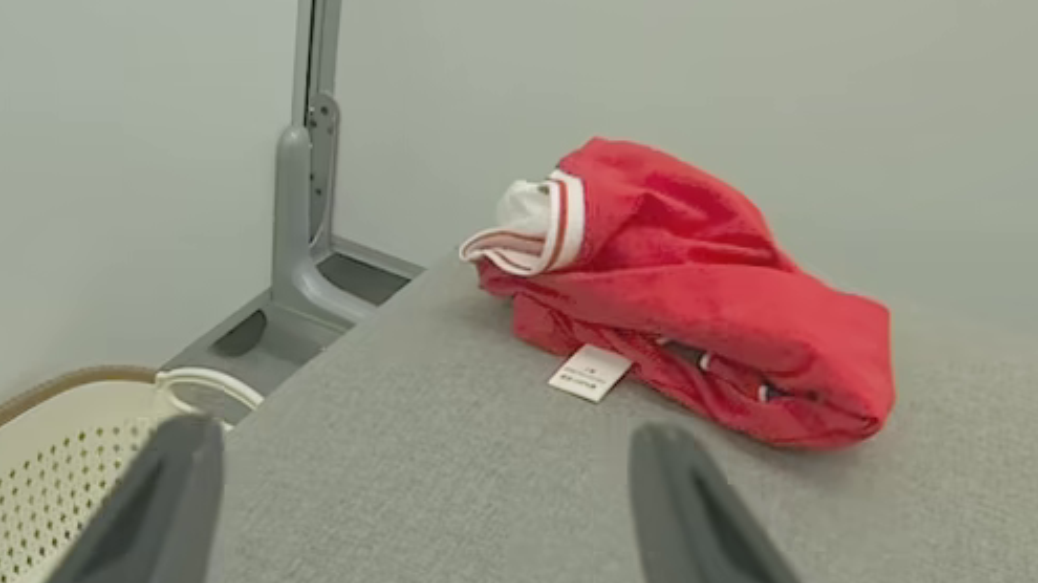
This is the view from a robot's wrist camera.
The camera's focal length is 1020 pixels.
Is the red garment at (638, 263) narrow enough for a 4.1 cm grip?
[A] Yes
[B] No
[B]
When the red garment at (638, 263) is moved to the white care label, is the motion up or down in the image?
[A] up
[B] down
[B]
